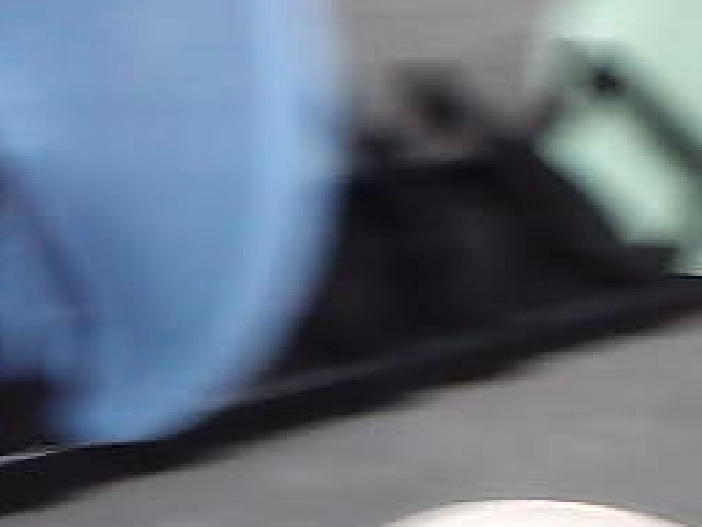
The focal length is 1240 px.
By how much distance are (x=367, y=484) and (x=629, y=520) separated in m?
0.094

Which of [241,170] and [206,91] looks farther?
[206,91]

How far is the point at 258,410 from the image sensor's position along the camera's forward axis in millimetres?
437

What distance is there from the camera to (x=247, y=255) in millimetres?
369

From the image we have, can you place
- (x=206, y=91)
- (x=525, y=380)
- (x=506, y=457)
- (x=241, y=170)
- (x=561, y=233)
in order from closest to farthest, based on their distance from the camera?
(x=241, y=170)
(x=206, y=91)
(x=506, y=457)
(x=525, y=380)
(x=561, y=233)

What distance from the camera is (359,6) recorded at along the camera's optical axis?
0.693m

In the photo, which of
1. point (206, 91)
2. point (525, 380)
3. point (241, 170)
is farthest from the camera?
point (525, 380)

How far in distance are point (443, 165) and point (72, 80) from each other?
160 mm

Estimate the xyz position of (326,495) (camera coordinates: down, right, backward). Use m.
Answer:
(0.081, -0.009, -0.434)

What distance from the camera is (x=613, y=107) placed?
1.876 feet

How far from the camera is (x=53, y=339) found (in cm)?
43.5

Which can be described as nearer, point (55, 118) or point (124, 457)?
point (124, 457)

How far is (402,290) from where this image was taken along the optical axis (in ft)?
1.607

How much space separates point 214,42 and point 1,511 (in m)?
0.163

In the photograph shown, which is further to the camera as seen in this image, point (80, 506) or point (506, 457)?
point (506, 457)

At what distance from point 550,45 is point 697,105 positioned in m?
0.143

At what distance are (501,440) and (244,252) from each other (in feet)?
0.483

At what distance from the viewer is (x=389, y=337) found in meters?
0.464

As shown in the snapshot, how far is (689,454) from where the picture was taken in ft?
1.555

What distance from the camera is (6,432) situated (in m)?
0.402

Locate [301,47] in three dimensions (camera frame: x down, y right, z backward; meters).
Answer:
(-0.057, -0.012, -0.339)

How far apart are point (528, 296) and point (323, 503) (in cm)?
12.3

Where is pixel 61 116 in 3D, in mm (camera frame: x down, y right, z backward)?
(-52, -103, -474)
